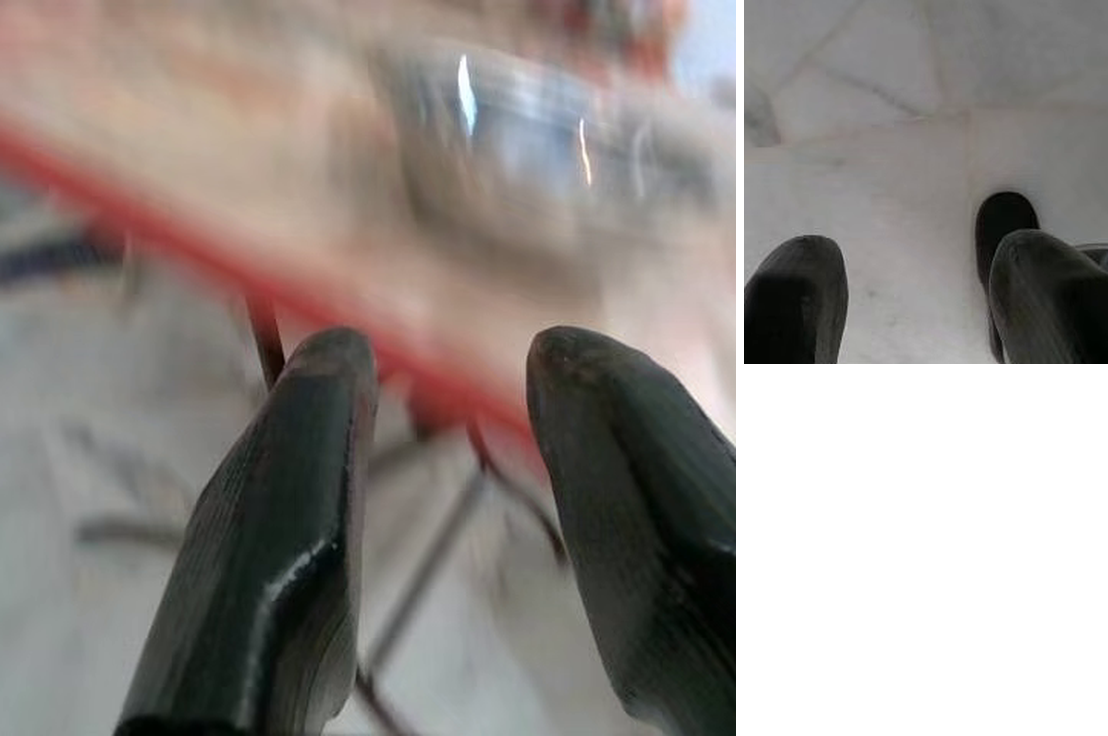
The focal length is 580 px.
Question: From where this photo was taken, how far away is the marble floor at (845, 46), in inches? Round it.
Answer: 27 in

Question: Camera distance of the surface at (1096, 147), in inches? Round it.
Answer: 26 in

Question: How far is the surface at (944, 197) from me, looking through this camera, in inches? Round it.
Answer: 26 in

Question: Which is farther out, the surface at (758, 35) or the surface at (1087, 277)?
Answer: the surface at (758, 35)

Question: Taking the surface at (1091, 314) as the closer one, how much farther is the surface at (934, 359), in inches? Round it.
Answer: 24 in

